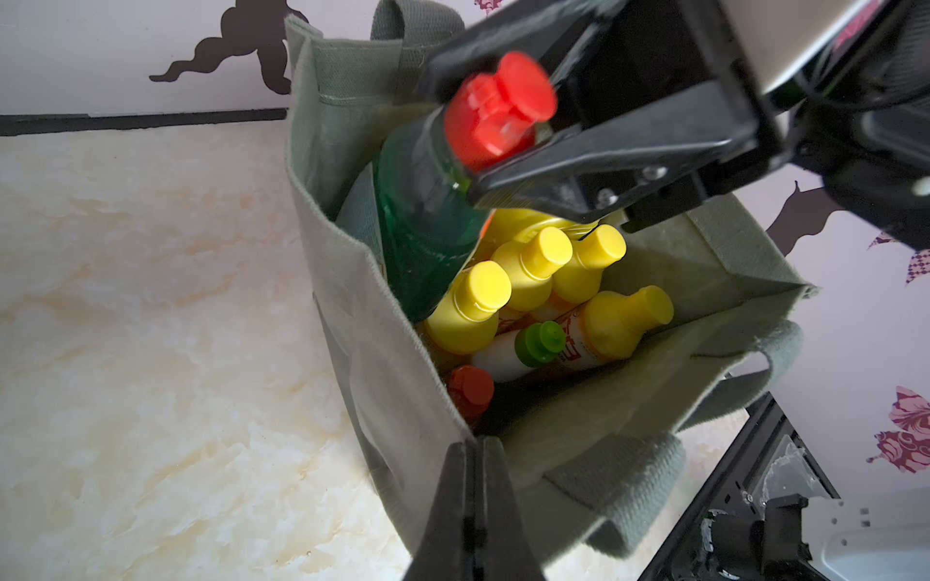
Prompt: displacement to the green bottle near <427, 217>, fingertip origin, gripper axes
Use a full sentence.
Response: My fingers reach the green bottle near <427, 217> once I move 1.6 centimeters to the left, 5.1 centimeters up and 6.2 centimeters forward.

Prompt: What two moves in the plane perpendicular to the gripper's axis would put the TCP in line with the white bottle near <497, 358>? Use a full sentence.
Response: It's 2.3 centimeters to the right and 8.4 centimeters down in the gripper's frame.

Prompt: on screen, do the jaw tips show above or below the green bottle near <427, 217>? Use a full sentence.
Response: In the image, the jaw tips are below the green bottle near <427, 217>.

